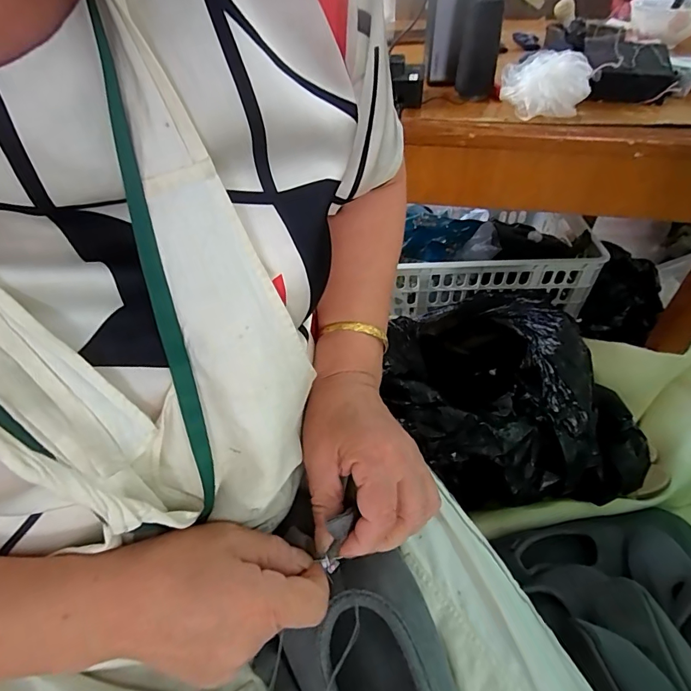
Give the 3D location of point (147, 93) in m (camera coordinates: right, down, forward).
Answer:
(-0.066, -0.084, 0.143)

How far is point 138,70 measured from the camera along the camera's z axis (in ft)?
0.458

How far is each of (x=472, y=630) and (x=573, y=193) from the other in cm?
52.9

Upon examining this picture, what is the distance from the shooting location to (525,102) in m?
0.503

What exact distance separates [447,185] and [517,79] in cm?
14.0

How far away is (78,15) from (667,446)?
1.020m

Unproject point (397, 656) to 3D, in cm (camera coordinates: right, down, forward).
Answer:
(3.4, 20.3, 27.9)

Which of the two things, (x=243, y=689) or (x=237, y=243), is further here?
(x=243, y=689)

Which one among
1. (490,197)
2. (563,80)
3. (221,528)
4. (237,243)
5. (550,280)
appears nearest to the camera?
(237,243)

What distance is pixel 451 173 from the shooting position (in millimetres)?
575

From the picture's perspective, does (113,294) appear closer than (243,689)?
Yes

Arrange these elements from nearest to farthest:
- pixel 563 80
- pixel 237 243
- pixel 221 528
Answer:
pixel 237 243 < pixel 221 528 < pixel 563 80

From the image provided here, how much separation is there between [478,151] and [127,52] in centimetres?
50.2

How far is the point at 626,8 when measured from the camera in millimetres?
831

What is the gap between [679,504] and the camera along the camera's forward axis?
2.505 ft

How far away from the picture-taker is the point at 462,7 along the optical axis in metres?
0.557

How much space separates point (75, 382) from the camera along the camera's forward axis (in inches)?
6.56

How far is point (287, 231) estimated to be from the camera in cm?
20.8

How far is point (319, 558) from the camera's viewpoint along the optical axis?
28.3 centimetres

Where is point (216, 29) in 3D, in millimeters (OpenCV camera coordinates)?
(-44, -109, 147)

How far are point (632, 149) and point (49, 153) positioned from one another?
586mm

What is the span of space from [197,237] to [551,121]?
0.508 meters

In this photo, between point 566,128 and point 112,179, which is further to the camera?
point 566,128
